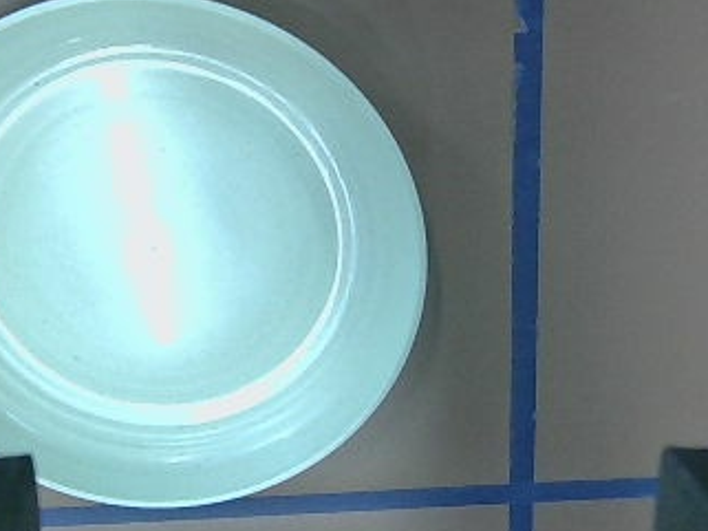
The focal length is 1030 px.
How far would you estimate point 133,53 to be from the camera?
0.339 metres

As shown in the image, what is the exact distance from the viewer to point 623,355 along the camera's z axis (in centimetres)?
40.8

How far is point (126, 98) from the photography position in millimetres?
348

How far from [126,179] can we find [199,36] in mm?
62

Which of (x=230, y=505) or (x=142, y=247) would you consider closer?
(x=142, y=247)

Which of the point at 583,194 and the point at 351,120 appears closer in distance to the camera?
the point at 351,120

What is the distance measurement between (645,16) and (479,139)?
6.8 cm

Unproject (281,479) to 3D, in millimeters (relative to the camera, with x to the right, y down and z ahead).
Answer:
(-28, 81, 391)

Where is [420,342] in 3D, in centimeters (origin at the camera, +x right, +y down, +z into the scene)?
(2.5, 3.0, 40.2)

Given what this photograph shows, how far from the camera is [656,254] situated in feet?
1.281

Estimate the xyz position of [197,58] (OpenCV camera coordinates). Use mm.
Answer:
(-52, -69, 340)

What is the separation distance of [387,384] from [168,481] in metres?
0.095

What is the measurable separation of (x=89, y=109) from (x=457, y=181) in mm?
133

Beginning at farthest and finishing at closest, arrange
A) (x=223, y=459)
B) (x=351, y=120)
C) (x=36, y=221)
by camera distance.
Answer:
(x=223, y=459) > (x=36, y=221) > (x=351, y=120)

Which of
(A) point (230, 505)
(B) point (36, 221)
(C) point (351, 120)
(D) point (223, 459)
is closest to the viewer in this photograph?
(C) point (351, 120)

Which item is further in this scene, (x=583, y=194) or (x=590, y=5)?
(x=583, y=194)

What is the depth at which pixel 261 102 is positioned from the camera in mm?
349

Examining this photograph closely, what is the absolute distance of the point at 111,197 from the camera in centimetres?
36.5

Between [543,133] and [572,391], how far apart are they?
10.7 cm

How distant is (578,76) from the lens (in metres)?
0.361

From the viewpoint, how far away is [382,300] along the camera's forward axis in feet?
1.228

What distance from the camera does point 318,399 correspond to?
0.391 m

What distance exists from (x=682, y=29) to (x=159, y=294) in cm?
20.6
